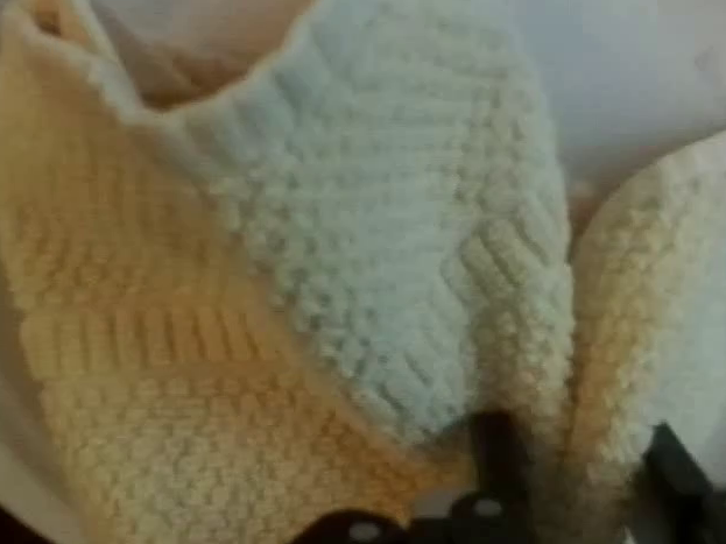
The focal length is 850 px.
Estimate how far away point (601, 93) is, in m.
0.185
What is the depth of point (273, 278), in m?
0.147
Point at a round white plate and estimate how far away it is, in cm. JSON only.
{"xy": [681, 32], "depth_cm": 17.9}
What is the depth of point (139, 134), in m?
0.140
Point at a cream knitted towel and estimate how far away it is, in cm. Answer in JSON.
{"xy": [282, 233], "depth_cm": 14.4}
